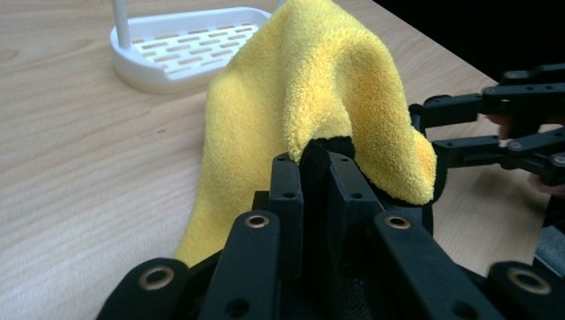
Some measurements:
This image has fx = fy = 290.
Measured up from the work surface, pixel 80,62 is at 0.000 metres.
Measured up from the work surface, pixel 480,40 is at 0.021 metres.
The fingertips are 0.076 metres off the work surface.
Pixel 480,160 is 0.056 metres above the work surface.
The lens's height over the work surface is 0.162 metres.
